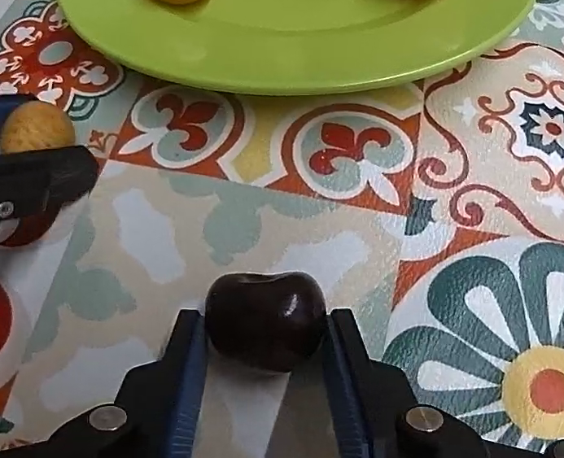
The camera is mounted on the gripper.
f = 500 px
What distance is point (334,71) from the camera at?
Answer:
Its depth is about 14.8 centimeters.
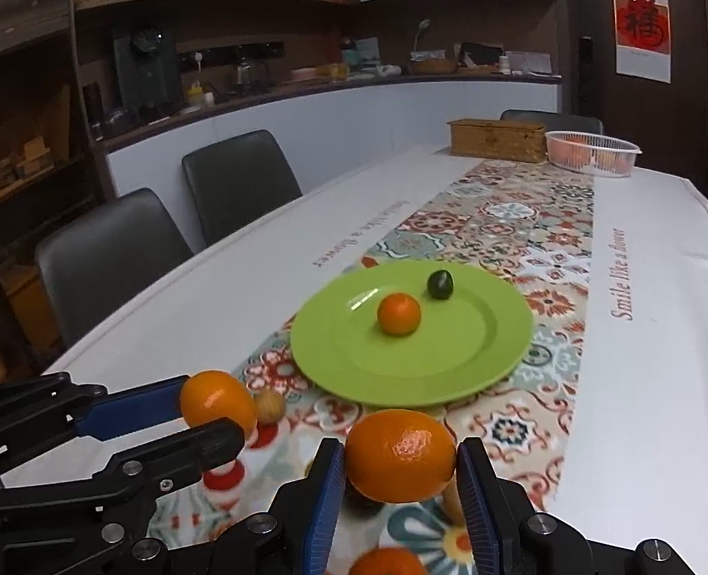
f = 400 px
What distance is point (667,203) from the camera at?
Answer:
Its depth is about 63.0 centimeters.
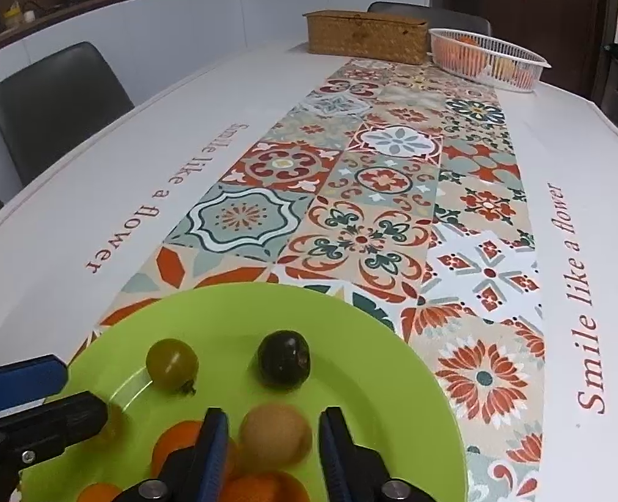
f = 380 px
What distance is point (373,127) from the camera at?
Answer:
Its depth is about 43.6 centimeters.
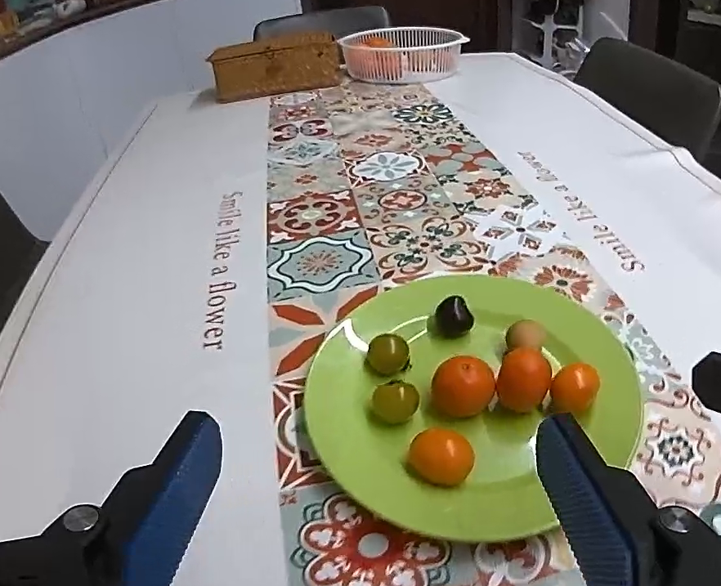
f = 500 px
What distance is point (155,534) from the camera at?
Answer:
Its depth is about 8.1 centimeters.
